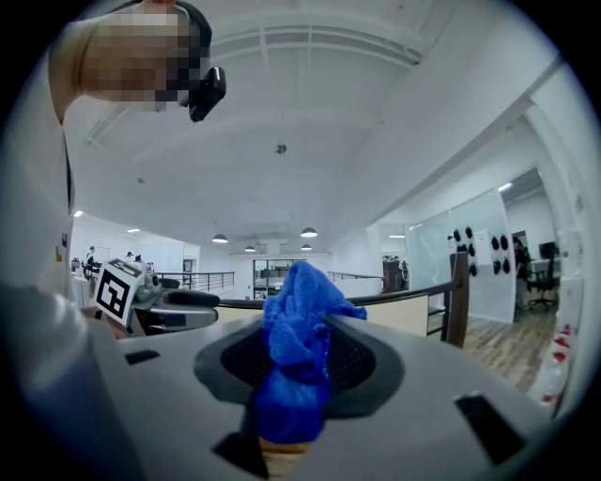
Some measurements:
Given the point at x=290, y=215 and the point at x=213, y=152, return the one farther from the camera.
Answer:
the point at x=290, y=215
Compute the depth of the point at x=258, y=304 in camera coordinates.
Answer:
about 85 centimetres
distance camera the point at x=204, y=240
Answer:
about 535 centimetres
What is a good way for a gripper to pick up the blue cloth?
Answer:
Pinch a raised fold and lift
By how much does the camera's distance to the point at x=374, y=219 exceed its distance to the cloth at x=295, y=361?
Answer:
about 257 centimetres
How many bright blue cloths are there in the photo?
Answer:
One
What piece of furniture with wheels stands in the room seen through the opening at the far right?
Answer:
It is a dark office chair.
